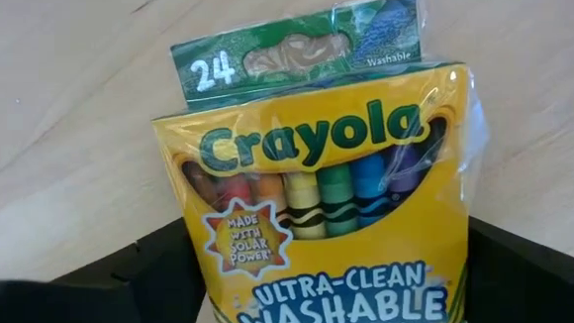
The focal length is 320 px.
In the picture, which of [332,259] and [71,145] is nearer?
[332,259]

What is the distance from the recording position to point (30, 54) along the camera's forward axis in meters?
0.095

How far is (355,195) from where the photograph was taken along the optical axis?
0.074m

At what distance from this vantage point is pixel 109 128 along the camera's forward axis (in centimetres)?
10.1

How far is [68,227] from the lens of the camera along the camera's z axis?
111 mm

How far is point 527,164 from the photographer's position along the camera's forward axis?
0.331 ft

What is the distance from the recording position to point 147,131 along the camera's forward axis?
10.1 cm

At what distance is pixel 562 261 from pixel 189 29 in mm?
109

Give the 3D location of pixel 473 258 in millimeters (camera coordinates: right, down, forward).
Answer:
(49, 25, 81)

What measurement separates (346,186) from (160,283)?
47mm

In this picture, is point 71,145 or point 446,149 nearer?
point 446,149

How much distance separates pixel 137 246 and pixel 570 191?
133 mm

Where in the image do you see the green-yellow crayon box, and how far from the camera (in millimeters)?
[322,215], 76 millimeters

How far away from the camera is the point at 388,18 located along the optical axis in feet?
0.294

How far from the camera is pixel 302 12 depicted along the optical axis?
0.090 meters

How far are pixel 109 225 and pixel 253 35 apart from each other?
0.079m

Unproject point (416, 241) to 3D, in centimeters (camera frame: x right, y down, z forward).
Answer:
(3.1, 1.9, 7.7)
